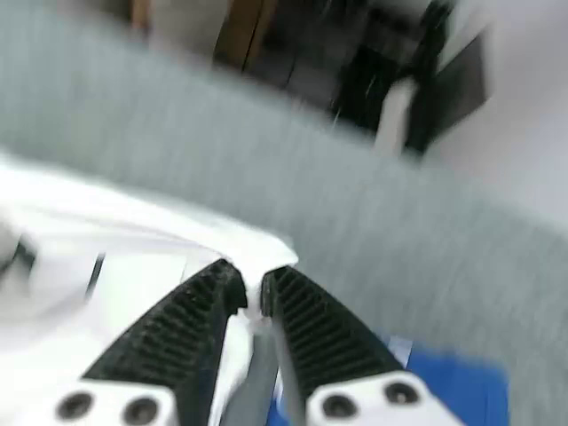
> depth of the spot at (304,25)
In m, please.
1.295 metres
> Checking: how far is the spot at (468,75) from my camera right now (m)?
0.946 metres
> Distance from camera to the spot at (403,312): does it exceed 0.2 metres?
yes
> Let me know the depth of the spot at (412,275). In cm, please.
34.4 centimetres
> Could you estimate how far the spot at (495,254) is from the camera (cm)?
37.2 centimetres
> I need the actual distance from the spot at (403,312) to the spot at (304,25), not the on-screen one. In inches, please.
46.2 inches
